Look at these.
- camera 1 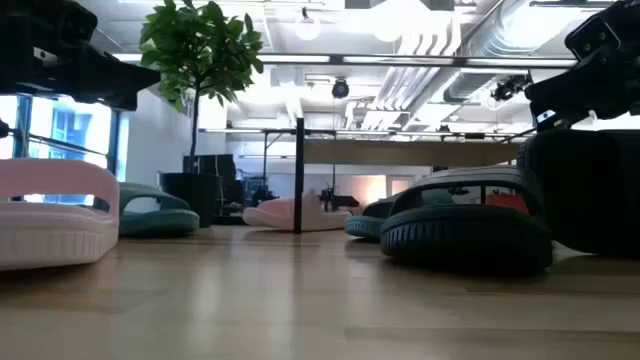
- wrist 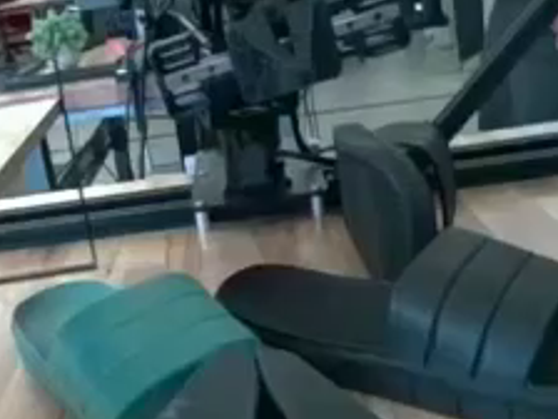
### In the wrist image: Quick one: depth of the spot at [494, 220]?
67.5 centimetres

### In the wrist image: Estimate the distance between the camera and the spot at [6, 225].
78.3 centimetres

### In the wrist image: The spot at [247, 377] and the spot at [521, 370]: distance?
33.5 centimetres

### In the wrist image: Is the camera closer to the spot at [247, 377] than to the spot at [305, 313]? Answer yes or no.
yes

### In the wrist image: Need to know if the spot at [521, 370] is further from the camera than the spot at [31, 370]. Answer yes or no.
no

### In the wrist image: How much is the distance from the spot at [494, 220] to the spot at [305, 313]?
24.2 centimetres

